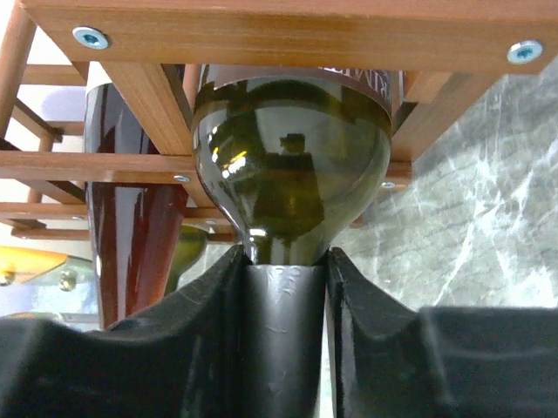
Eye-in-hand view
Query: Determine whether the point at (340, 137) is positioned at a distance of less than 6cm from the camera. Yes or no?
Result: no
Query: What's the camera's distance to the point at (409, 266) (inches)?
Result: The range from the camera to the point at (409, 266) is 10.1in.
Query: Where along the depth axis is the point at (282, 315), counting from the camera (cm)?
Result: Relative to the camera, the point at (282, 315) sits at a depth of 11.2cm.
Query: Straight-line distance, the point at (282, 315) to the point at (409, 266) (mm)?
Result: The point at (282, 315) and the point at (409, 266) sit about 171mm from each other.
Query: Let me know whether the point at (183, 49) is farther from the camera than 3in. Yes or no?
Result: yes
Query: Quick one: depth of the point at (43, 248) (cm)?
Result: The range from the camera to the point at (43, 248) is 47.1cm.
